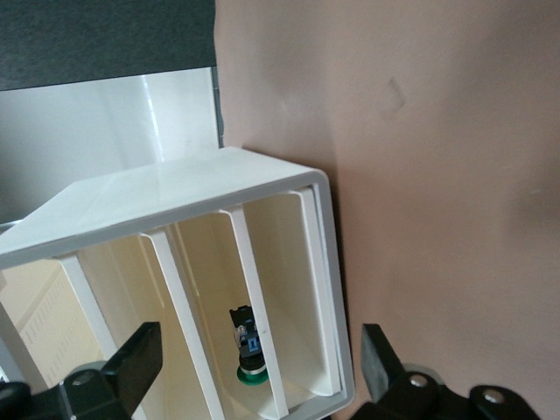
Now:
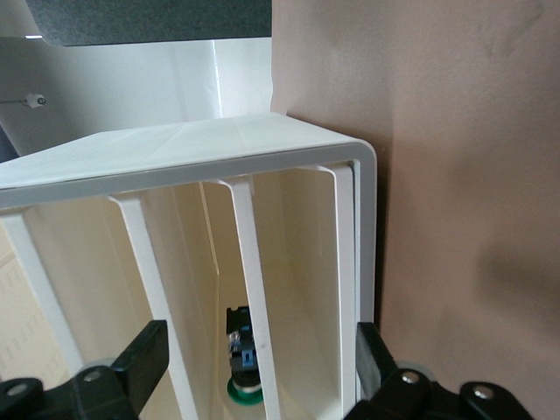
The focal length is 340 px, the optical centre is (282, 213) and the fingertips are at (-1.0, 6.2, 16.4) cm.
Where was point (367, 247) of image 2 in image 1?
[330, 244]
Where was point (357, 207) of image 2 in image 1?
[320, 217]
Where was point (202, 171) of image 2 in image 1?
[211, 205]
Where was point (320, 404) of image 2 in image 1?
[310, 378]
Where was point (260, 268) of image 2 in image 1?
[256, 271]
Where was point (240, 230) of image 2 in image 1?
[239, 245]
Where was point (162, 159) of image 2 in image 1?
[175, 199]
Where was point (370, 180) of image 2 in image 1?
[326, 196]
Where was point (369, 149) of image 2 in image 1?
[323, 174]
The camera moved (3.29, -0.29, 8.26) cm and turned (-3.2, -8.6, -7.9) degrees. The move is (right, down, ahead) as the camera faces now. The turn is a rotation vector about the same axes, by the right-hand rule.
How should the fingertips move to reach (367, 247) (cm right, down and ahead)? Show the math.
Same point in image 1: (330, 244)
Lens distortion: small
Corrected for the turn = (330, 244) rotated by (3.2, 8.6, 7.9) degrees = (380, 236)
Parallax in x = 380 − 367 = 13 px
Pixels from centre = 380 − 282 = 98 px
Depth = (focal length × move right − pixels from centre × move ahead) ÷ parallax = (340 × 3.29 − 98 × 8.26) ÷ 13 = (1118.6 − 809.48) ÷ 13 = 309.12 ÷ 13 = 23.8 cm
Right of the camera = (x − centre x) × depth ÷ focal length = (367 − 282) × 23.8 ÷ 340 = 6.0 cm
Down from the camera = (y − centre y) × depth ÷ focal length = (247 − 213) × 23.8 ÷ 340 = 2.4 cm
From the fingertips = (right, down, depth) − fingertips = (6.0, 2.4, 23.8) − (-1.0, 6.2, 16.4) = (7.0, -3.8, 7.4) cm
Between the fingers? no
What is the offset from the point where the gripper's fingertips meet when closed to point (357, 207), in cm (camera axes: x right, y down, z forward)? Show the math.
Same point in image 1: (320, 217)
Lens distortion: small
Corrected for the turn = (320, 217) rotated by (3.2, 8.6, 7.9) degrees = (373, 207)
Parallax in x = 373 − 357 = 16 px
Pixels from centre = 373 − 282 = 91 px
Depth = (focal length × move right − pixels from centre × move ahead) ÷ parallax = (340 × 3.29 − 91 × 8.26) ÷ 16 = (1118.6 − 751.66) ÷ 16 = 366.94 ÷ 16 = 22.9 cm
Right of the camera = (x − centre x) × depth ÷ focal length = (357 − 282) × 22.9 ÷ 340 = 5.1 cm
Down from the camera = (y − centre y) × depth ÷ focal length = (207 − 213) × 22.9 ÷ 340 = -0.4 cm
From the fingertips = (right, down, depth) − fingertips = (5.1, -0.4, 22.9) − (-1.0, 6.2, 16.4) = (6.1, -6.6, 6.5) cm
Between the fingers? no
